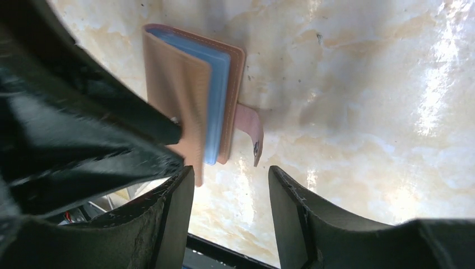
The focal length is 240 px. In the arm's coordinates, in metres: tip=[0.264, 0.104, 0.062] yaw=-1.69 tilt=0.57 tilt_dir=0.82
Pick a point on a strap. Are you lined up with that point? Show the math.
Strap: pixel (248, 123)
Where the gripper would land: (262, 132)
Error right in the image ≈ -0.012 m
Error up in the image ≈ 0.006 m
Image right, in the arm's axes = (cos(yaw), sin(yaw)) = (cos(-1.69), sin(-1.69)) = (-0.119, -0.993)
Image up, in the arm's axes = (-sin(yaw), cos(yaw)) = (0.993, -0.119)
Move = error right × image right + error up × image up = -0.012 × (-0.119, -0.993) + 0.006 × (0.993, -0.119) = (0.007, 0.011) m
Target = tip + move = (0.264, 0.104) + (0.007, 0.011) = (0.271, 0.115) m
Distance to move = √(0.007² + 0.011²) = 0.013 m
Lined up (within 0.02 m)? 0.013 < 0.02, so yes
